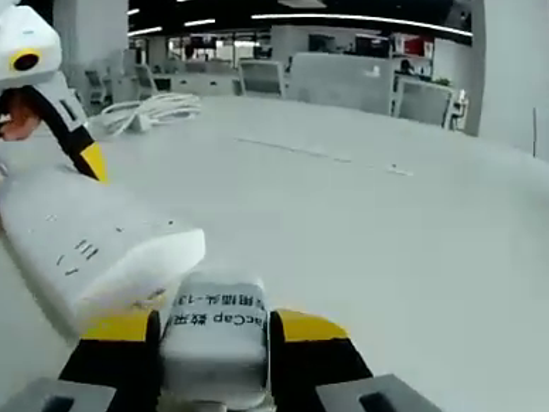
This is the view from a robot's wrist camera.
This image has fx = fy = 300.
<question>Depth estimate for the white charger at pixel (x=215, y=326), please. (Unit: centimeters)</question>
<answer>It's roughly 9.2 cm from the lens.</answer>
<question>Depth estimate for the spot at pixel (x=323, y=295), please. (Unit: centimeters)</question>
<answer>It's roughly 16.7 cm from the lens.</answer>
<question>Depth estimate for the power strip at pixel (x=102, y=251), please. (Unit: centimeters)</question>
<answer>It's roughly 12.7 cm from the lens.</answer>
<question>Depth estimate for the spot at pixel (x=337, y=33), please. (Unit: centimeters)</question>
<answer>It's roughly 462.8 cm from the lens.</answer>
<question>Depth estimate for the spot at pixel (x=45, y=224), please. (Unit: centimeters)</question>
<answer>It's roughly 14.3 cm from the lens.</answer>
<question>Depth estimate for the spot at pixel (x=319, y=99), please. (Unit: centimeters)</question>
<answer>It's roughly 122.2 cm from the lens.</answer>
